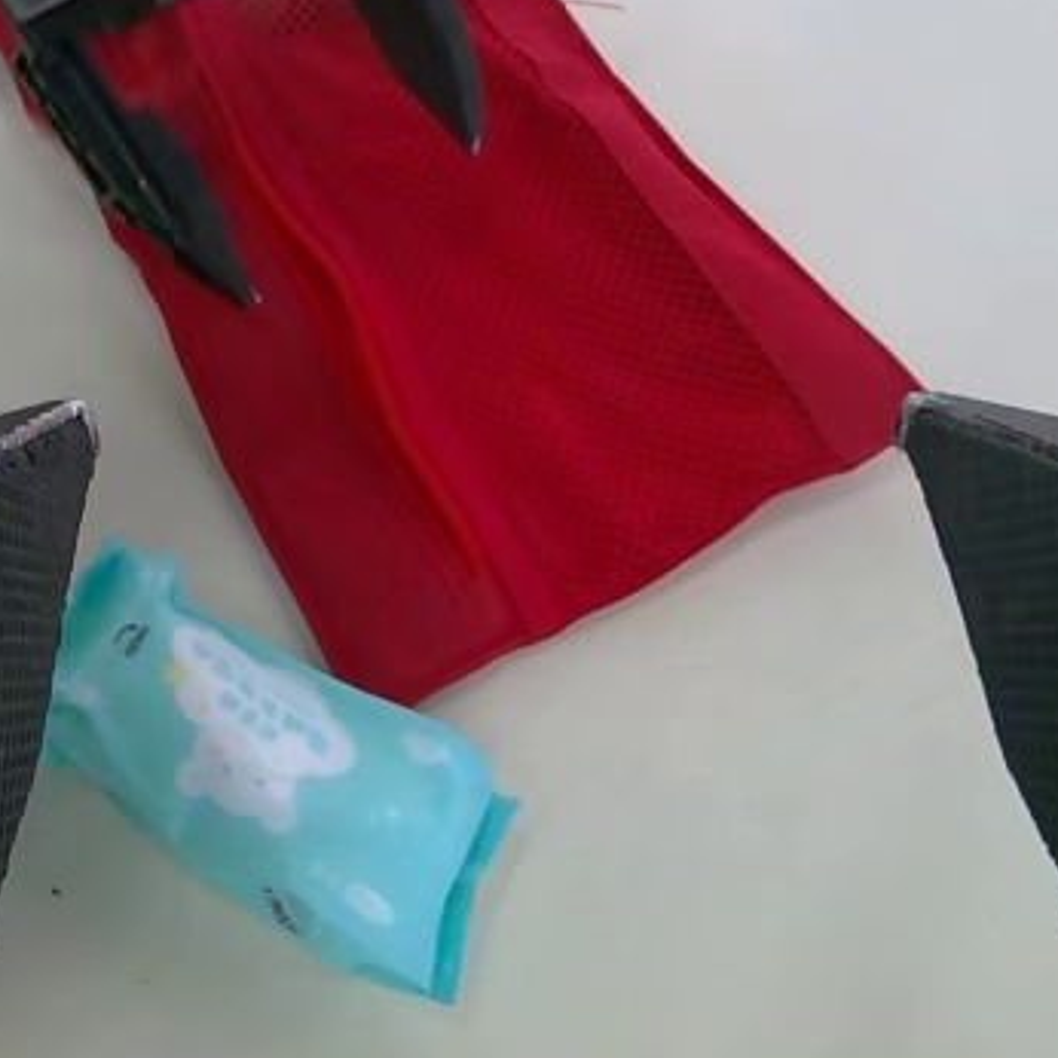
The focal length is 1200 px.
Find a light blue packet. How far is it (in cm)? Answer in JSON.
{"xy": [331, 805], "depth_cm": 21.2}
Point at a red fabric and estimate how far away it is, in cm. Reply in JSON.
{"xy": [530, 362], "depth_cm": 30.1}
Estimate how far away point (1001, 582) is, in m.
0.086
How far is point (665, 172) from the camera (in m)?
0.356
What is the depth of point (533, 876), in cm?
23.9
